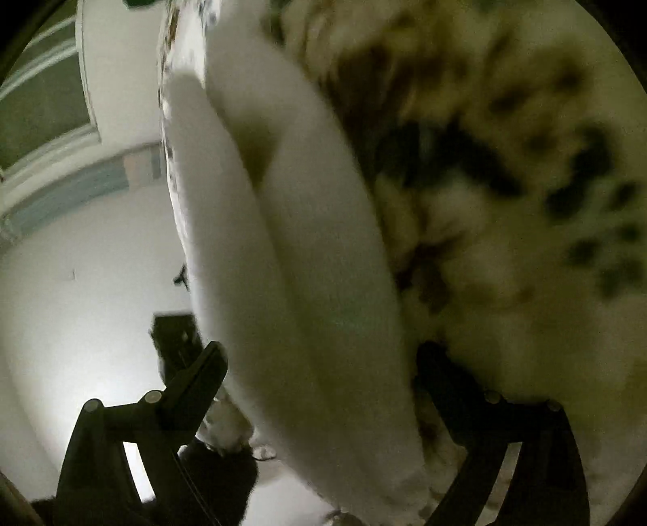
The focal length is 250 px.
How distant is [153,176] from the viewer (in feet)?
5.375

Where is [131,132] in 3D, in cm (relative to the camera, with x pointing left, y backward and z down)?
(138.7, -119.3, -103.4)

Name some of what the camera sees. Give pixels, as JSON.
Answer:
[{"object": "white towel", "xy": [307, 251]}]

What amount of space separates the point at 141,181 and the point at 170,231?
544mm

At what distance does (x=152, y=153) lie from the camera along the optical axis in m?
1.410

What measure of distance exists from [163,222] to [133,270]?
1.623 feet

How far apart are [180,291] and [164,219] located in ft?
2.186

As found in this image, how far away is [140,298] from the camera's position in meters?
1.601

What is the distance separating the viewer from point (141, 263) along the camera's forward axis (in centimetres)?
167.4

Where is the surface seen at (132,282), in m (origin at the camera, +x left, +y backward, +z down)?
(1.530, -1.597, 0.061)

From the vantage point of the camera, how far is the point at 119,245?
159.5 cm

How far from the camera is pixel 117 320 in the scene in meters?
1.443

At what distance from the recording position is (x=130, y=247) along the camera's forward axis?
1.648 meters

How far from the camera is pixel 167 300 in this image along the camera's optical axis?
1723mm

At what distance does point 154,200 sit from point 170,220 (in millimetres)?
266
